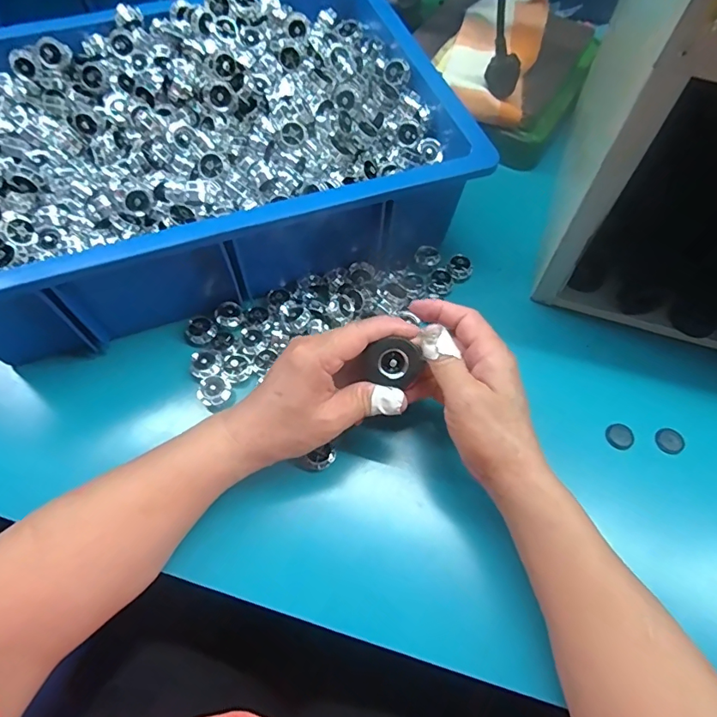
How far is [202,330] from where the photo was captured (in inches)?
16.46

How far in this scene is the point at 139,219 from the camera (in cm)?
37.3

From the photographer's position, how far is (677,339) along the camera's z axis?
0.435 metres

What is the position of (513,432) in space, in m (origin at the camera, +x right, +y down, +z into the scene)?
(0.095, 0.046, 0.299)

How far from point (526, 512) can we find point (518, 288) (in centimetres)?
24.1

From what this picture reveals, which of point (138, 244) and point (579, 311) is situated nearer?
point (138, 244)

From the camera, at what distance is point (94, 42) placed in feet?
1.514

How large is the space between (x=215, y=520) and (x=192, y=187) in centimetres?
24.8

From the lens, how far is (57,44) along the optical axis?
44.8 centimetres

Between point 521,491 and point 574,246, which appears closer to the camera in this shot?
point 521,491

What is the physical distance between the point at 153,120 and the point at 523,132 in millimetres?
373

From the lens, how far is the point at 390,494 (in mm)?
374

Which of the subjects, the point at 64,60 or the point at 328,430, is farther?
the point at 64,60

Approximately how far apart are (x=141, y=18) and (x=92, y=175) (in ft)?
0.588

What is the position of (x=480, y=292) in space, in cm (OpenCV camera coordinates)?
(11.7, -6.4, 46.4)

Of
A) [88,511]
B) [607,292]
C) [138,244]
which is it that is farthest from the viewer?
[607,292]

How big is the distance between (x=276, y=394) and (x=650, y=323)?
0.342m

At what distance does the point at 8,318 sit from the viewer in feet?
1.266

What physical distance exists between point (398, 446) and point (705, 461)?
248mm

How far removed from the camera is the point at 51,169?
40.1 centimetres

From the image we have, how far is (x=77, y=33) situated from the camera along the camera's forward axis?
1.548ft

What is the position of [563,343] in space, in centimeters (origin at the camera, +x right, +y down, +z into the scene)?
(18.8, -1.4, 44.5)

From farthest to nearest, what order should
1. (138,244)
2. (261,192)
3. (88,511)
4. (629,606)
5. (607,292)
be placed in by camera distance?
1. (607,292)
2. (261,192)
3. (138,244)
4. (88,511)
5. (629,606)
